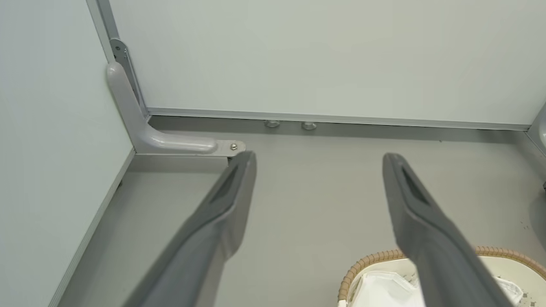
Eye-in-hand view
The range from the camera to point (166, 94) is 27.7 inches.
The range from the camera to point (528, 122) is 27.7 inches.
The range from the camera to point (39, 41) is 15.0 inches.
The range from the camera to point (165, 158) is 28.7 inches.
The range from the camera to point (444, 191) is 25.8 inches.
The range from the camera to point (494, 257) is 15.6 inches.
